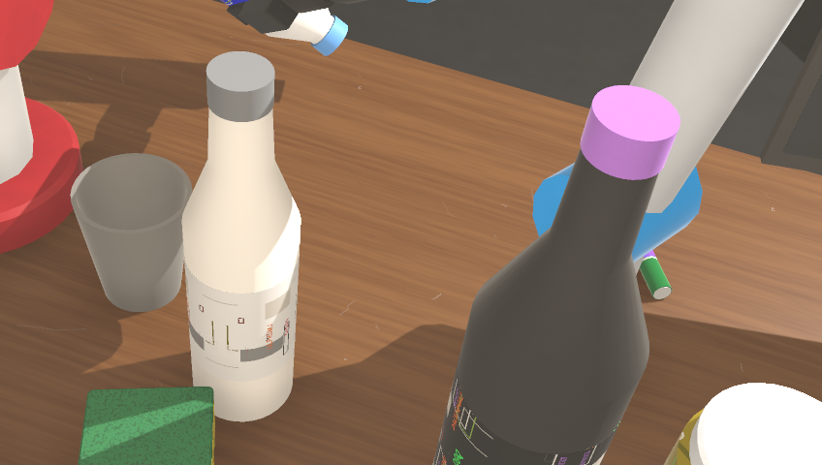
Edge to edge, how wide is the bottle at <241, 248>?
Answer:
6 centimetres
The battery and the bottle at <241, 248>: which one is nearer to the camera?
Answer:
the bottle
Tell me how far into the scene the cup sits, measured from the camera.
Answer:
63 centimetres
